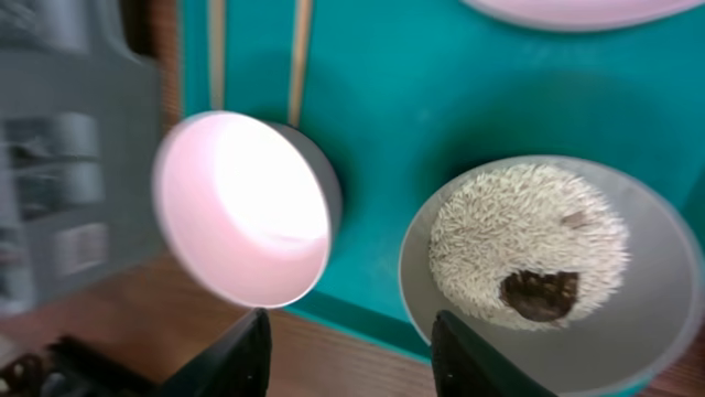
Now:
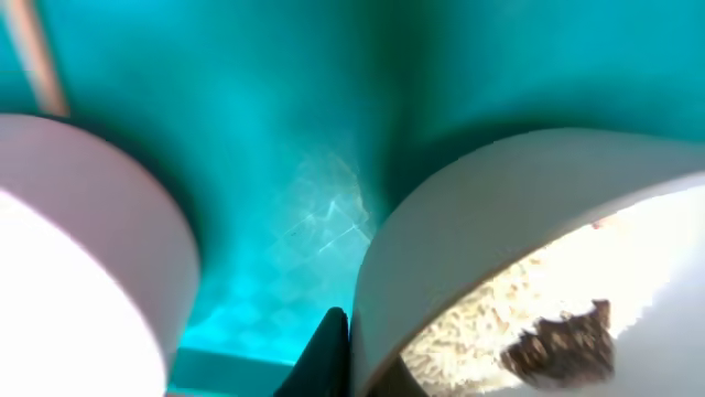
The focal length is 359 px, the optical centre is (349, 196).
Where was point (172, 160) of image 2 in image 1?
[338, 153]
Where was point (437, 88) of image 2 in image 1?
[504, 128]
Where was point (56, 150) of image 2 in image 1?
[293, 134]
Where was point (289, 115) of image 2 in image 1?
[414, 134]
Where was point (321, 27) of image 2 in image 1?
[442, 89]
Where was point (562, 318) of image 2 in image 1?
[568, 270]
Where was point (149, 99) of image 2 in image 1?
[336, 117]
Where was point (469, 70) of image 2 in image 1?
[524, 119]
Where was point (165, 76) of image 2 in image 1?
[349, 105]
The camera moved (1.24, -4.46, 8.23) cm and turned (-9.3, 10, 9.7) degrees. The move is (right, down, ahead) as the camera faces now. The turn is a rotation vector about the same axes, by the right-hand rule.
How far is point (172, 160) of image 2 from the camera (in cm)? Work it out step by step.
Same point in image 1: (338, 153)
Lens distortion: small
Without the rotation = (338, 153) rotated by (9.3, -10, -9.7) degrees = (260, 99)
Shift in x = 260 - 172 = 88 px
Pixels from centre = 260 - 349 = -89 px
Depth = (focal length * move right - pixels from centre * move ahead) / shift = (359 * 1.24 - (-89) * 8.23) / 88 = (445.16 - (-732.47)) / 88 = 1177.63 / 88 = 13.4 cm
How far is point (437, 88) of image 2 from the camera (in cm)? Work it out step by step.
Same point in image 1: (504, 128)
Lens distortion: small
Without the rotation = (504, 128) rotated by (9.3, -10, -9.7) degrees = (422, 51)
Shift in y = 51 - 88 = -37 px
Pixels from centre = 51 - 196 = -145 px
Depth = (focal length * move down - pixels from centre * move ahead) / shift = (359 * (-4.46) - (-145) * 8.23) / (-37) = (-1601.14 - (-1193.35)) / (-37) = -407.79 / (-37) = 11.0 cm
